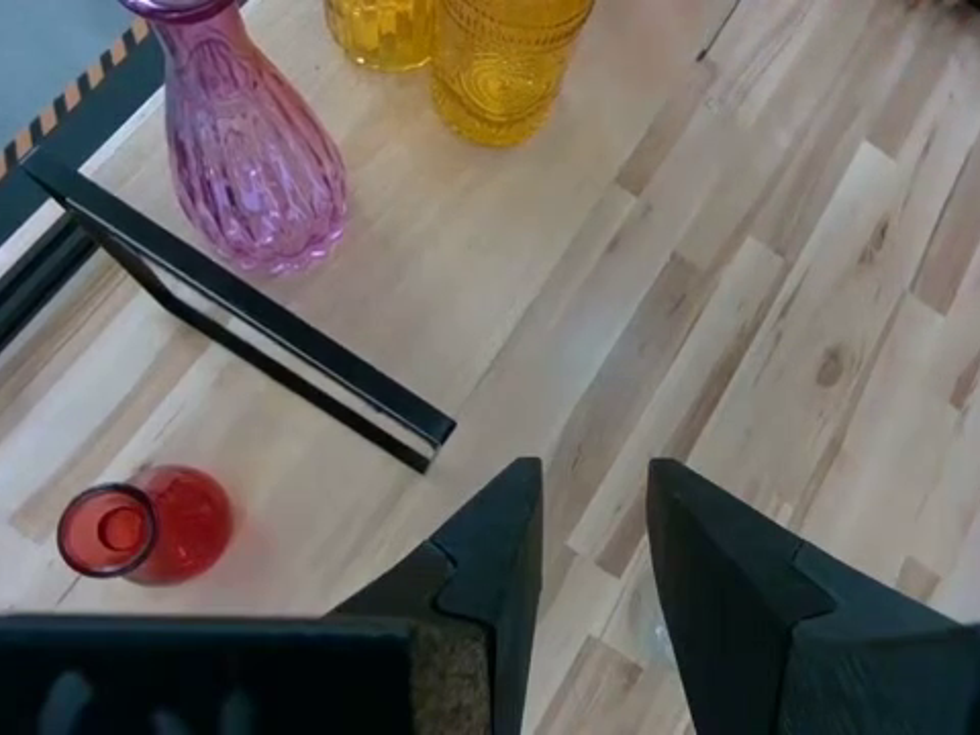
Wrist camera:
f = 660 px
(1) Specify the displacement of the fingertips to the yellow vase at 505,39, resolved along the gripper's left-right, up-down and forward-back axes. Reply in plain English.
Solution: My fingers reach the yellow vase at 505,39 once I move 2.6 cm left, 9.0 cm up and 18.9 cm forward.
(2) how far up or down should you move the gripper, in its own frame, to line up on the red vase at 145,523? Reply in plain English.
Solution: In the gripper's frame, the red vase at 145,523 sits relative to its pointing line, up or down, at 11.8 cm down.
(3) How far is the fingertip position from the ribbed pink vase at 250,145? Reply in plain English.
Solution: From the end effector fingertips to the ribbed pink vase at 250,145 it is 19.3 cm.
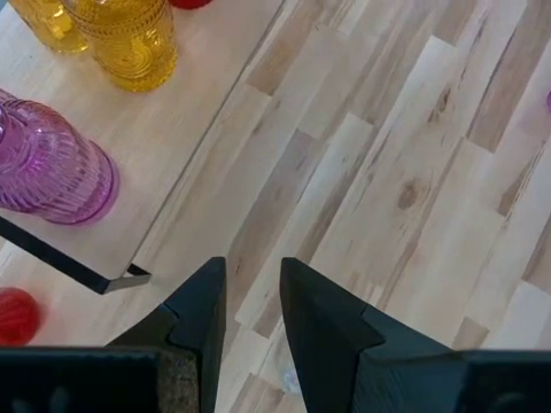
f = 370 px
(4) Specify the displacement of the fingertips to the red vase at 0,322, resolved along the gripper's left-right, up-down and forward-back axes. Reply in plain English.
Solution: My fingers reach the red vase at 0,322 once I move 21.9 cm left, 16.1 cm down and 19.0 cm forward.
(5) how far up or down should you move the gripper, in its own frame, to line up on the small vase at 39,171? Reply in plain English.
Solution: In the gripper's frame, the small vase at 39,171 sits relative to its pointing line, up or down, at 1.0 cm up.
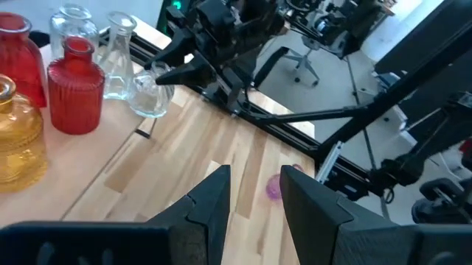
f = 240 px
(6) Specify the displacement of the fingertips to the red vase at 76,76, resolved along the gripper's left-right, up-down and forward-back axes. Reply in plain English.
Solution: My fingers reach the red vase at 76,76 once I move 19.8 cm left, 2.6 cm up and 18.4 cm forward.
